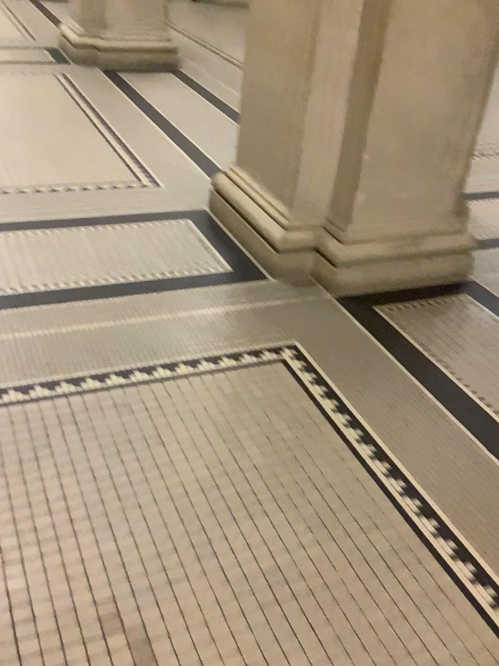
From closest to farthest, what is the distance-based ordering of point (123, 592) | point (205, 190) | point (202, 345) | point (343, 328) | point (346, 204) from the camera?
point (123, 592), point (202, 345), point (343, 328), point (346, 204), point (205, 190)

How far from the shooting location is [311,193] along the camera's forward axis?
10.1 ft

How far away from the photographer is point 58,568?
5.64ft

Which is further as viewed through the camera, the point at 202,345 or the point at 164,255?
the point at 164,255

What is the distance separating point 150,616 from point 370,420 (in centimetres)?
101

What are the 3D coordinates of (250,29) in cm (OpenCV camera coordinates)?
(0, -134, 324)

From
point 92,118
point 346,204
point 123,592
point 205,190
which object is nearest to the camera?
point 123,592

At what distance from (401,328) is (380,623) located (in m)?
1.44

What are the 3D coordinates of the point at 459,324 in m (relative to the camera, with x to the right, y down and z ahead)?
(0.85, -0.03, 2.97)

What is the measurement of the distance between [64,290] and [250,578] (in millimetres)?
1564

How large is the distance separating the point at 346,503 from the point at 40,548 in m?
0.81

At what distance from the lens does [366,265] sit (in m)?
3.07

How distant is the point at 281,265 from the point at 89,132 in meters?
2.13

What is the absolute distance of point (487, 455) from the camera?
224 cm

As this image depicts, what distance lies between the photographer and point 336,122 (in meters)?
2.94

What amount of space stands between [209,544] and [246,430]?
0.48 metres

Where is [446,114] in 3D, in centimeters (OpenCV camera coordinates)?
(79, -88, 295)

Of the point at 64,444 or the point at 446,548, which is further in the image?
the point at 64,444

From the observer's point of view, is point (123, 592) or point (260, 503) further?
point (260, 503)

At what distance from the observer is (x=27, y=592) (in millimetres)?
1655

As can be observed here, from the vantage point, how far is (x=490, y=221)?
13.2 ft

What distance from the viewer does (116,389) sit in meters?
2.36

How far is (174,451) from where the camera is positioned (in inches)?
83.7
